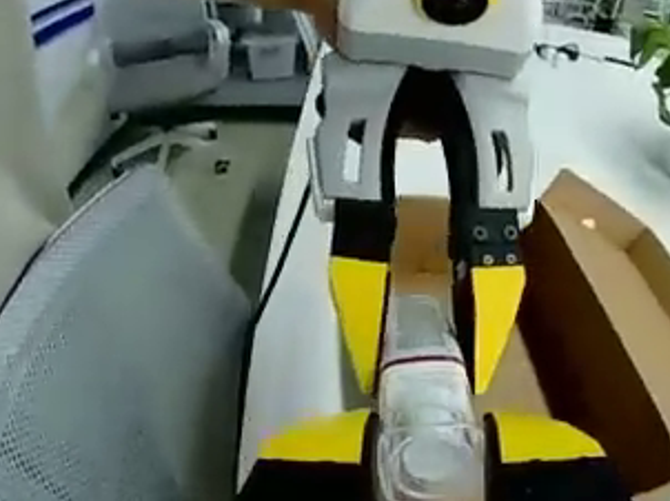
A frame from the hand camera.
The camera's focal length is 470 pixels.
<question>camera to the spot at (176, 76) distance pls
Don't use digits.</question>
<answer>One thousand eight hundred one millimetres</answer>
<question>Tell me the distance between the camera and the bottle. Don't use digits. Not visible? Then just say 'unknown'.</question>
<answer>One hundred five millimetres</answer>
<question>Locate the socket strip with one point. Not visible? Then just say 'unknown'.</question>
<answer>unknown</answer>
